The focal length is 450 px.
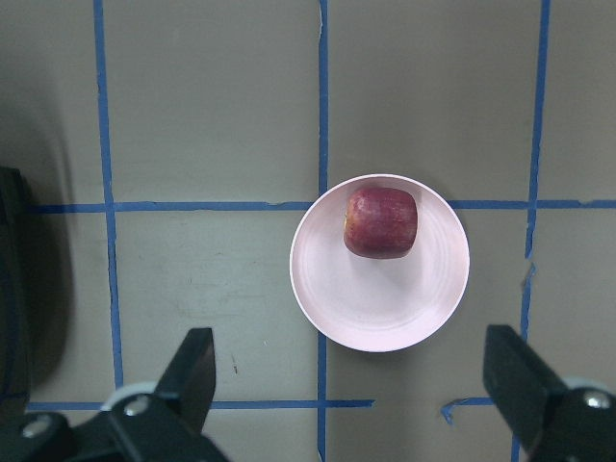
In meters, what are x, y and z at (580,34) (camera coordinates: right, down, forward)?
(0.291, -0.215, 0.493)

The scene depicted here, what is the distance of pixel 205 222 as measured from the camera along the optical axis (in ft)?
1.671

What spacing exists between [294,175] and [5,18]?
34.9 centimetres

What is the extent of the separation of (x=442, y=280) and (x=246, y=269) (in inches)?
8.79

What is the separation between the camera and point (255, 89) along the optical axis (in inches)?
19.37

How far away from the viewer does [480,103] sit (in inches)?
19.67

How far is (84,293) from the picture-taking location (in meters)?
0.516

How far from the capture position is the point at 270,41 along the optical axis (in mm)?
486

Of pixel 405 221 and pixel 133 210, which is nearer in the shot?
pixel 405 221

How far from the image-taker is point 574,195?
1.692ft

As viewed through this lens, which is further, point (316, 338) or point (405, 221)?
point (316, 338)

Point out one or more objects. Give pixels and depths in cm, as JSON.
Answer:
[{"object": "dark red apple", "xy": [382, 222], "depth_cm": 43.2}, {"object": "wide pale pink plate", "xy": [376, 308], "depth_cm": 52.1}]

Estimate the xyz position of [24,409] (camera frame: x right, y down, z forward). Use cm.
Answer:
(-32.7, 20.2, 50.2)

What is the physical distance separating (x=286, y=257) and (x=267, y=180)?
9.0cm

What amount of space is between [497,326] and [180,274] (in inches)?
17.06

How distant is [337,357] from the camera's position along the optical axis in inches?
21.04

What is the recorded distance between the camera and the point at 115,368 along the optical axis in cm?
52.9

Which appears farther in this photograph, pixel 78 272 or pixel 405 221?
pixel 78 272
